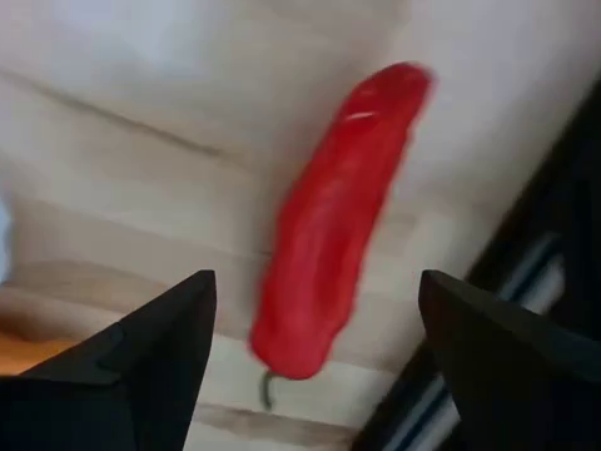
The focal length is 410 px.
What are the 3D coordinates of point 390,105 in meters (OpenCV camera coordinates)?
(0.027, -0.036, 0.121)

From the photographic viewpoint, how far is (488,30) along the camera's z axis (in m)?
0.14

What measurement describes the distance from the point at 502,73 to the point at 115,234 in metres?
0.16

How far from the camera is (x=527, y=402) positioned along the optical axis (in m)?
0.07

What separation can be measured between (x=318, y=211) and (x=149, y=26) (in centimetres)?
8.0

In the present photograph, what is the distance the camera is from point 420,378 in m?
0.21

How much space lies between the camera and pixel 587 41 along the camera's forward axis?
0.15 meters

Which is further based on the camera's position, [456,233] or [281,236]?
[456,233]

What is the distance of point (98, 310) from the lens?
176 millimetres

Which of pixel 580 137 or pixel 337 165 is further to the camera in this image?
pixel 580 137

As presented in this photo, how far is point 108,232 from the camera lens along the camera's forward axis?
0.16m

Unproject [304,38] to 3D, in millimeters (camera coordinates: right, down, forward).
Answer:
(1, -63, 135)

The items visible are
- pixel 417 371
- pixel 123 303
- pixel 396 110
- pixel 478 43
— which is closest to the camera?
pixel 396 110

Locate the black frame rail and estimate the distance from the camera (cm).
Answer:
[592,251], 14.6 cm

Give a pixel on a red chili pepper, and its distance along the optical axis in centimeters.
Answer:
(337, 226), 14.1 centimeters

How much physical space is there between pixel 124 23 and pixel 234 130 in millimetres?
48

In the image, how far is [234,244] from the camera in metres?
0.17

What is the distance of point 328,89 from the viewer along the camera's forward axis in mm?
144

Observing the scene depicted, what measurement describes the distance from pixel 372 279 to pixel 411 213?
0.118ft
